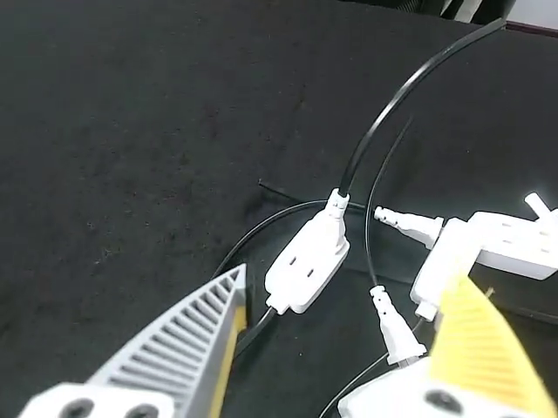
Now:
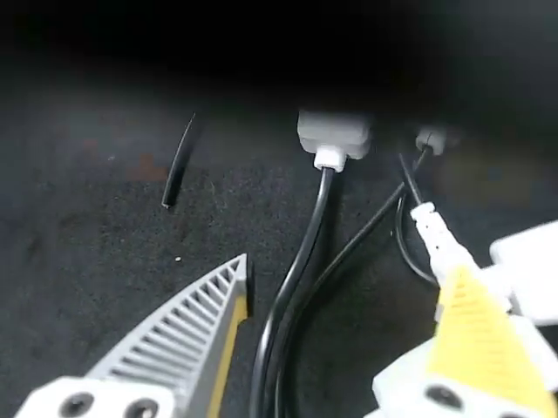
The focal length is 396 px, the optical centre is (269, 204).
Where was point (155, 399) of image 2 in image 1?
on the gripper
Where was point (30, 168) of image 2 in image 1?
[21, 257]
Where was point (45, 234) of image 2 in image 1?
[23, 315]
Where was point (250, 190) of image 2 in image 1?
hidden
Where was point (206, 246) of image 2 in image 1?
hidden
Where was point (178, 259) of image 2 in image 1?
hidden
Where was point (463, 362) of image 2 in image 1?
on the gripper
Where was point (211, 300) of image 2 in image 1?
on the gripper
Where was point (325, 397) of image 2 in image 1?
out of view
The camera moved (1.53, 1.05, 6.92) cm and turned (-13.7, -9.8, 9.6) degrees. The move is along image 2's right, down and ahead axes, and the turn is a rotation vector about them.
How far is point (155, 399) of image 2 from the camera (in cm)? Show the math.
In image 1: it moves with the camera, so can't triangulate
Depth ~ 7.1 cm
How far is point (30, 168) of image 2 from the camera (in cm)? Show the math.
In image 1: (21, 257)
Lens distortion: small
Corrected for the turn = (21, 257) rotated by (13.7, 9.8, -9.6) degrees = (113, 193)
Shift in x = 113 - 30 = 83 px
Pixels from centre = 113 - 269 = -156 px
Depth = (focal length * move right - pixels from centre * move ahead) / shift = (396 * 1.53 - (-156) * 6.92) / 83 = (605.88 - (-1079.52)) / 83 = 1685.4 / 83 = 20.3 cm
